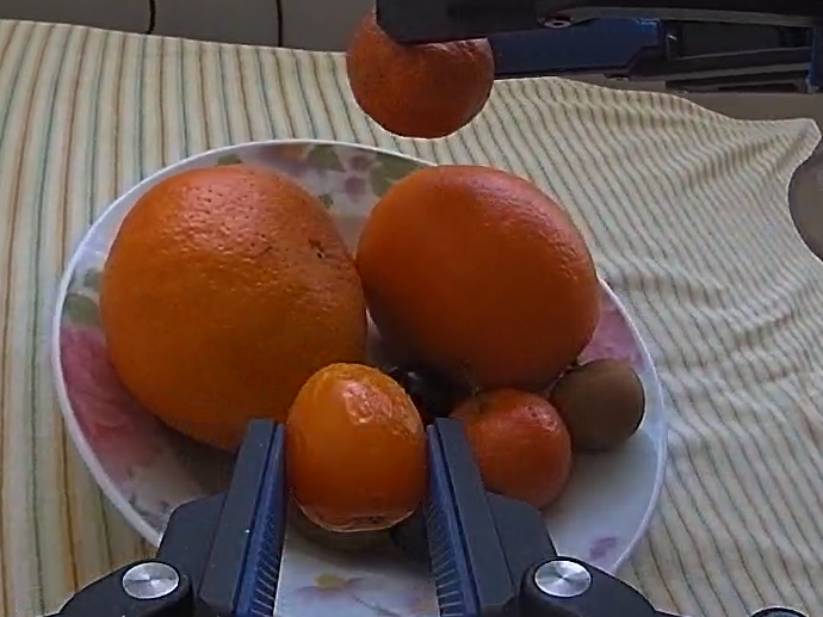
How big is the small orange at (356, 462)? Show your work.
Physical size ≈ 2.7 cm
Opposite edges: (356, 364), (356, 530)
Apparent size = 530 − 364 = 166 px
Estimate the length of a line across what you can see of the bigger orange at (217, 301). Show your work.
Physical size ≈ 6.4 cm
Opposite edges: (112, 366), (336, 229)
Apparent size = √((336 − 112)² + (366 − 229)²) = 263 px
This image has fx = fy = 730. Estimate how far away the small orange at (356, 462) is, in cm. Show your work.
Depth = focal length × physical size / apparent size = 730 × 2.7 / 166 = 11.9 cm
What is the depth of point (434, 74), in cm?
17.9
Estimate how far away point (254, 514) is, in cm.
9.3
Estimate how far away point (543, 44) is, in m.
0.197
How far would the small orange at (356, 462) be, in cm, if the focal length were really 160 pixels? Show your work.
Depth = focal length × physical size / apparent size = 160 × 2.7 / 166 = 2.6 cm
